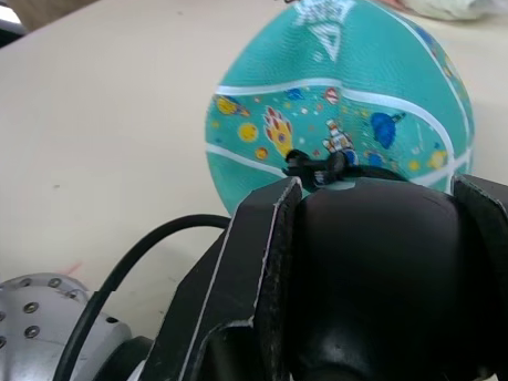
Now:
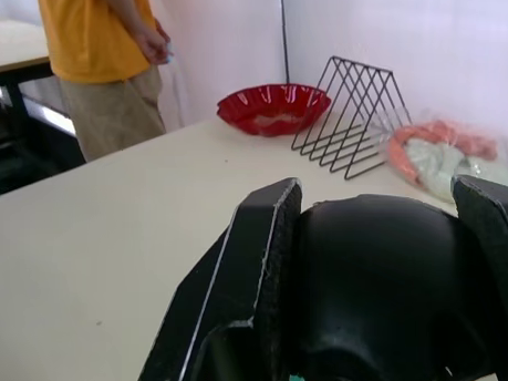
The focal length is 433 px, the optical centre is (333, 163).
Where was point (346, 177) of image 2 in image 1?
hidden
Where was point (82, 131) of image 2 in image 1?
[22, 16]
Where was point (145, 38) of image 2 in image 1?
out of view
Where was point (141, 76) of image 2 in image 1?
out of view
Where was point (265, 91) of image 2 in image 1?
out of view
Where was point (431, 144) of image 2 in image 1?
out of view
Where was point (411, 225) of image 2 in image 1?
on the gripper
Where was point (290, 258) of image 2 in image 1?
on the gripper
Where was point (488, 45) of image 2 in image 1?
out of view
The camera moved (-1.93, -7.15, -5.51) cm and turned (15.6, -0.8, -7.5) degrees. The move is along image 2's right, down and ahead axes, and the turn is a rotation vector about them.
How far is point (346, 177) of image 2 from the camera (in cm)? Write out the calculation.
Match in image 1: hidden, so can't triangulate
Estimated depth ~ 70.9 cm
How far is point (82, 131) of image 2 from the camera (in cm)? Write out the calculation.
Match in image 1: (22, 16)
Lens distortion: too large to triangulate
Estimated depth ~ 116.2 cm
